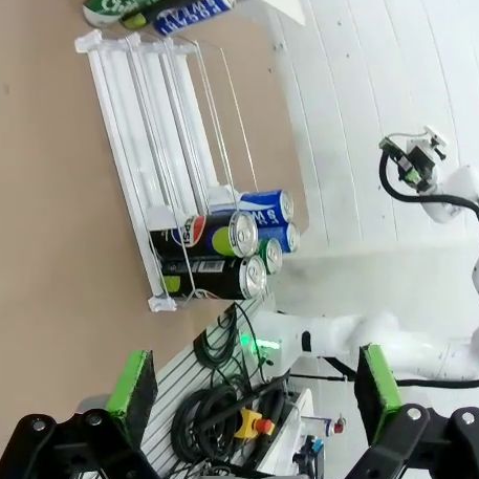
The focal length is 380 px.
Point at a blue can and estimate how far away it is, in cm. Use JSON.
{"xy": [201, 9], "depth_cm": 50.4}
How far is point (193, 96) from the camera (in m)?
0.613
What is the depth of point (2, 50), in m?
0.339
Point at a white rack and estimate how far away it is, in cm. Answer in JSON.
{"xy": [159, 143], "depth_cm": 53.5}
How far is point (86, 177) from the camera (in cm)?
43.7
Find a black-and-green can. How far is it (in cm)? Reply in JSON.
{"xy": [270, 254], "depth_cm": 51.2}
